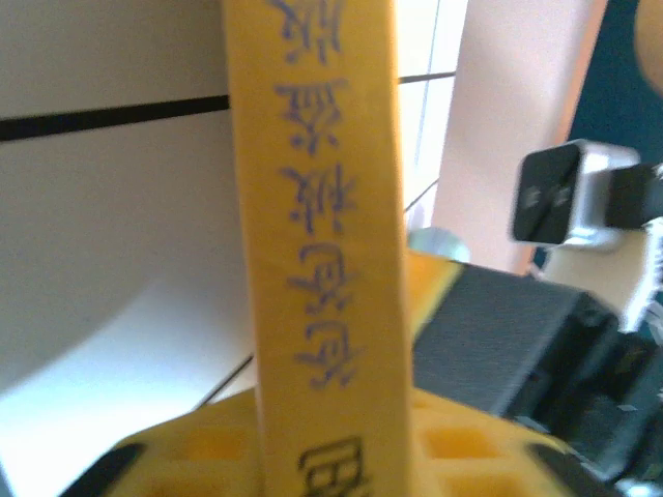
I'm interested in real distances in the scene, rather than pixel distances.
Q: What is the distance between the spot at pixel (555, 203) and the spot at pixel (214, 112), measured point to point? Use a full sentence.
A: From the spot at pixel (555, 203) to the spot at pixel (214, 112) it is 13.1 centimetres.
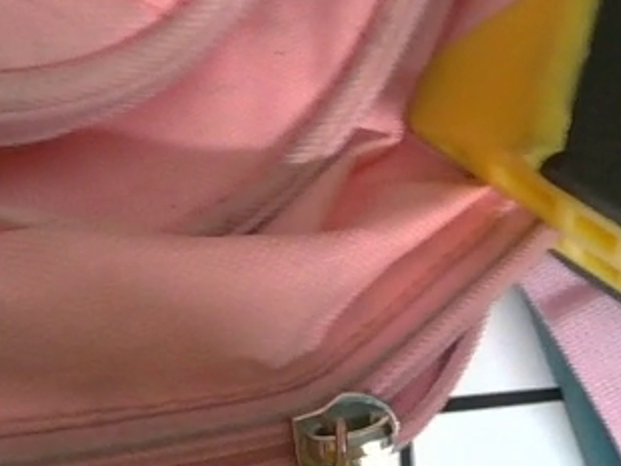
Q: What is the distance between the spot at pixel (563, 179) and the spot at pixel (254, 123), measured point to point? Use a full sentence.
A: From the spot at pixel (563, 179) to the spot at pixel (254, 123) it is 5.0 centimetres.
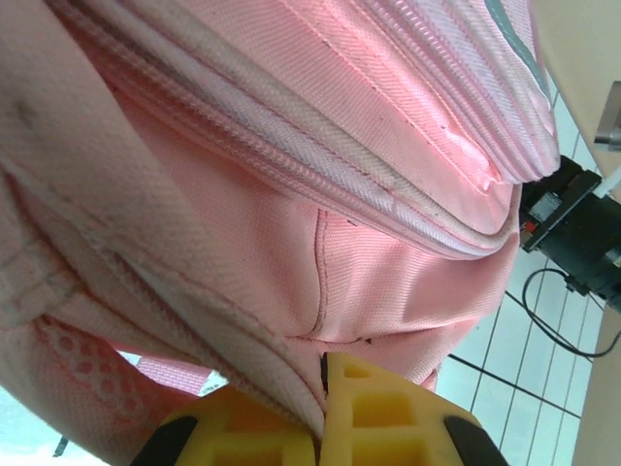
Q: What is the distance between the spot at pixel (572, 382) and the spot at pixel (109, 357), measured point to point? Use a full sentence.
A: From the spot at pixel (572, 382) to the spot at pixel (109, 357) it is 77.5 centimetres.
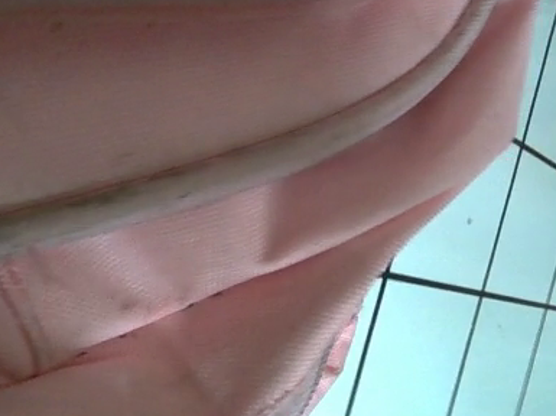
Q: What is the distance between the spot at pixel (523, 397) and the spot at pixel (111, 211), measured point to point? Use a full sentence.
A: From the spot at pixel (523, 397) to the spot at pixel (111, 211) it is 37.9 centimetres.
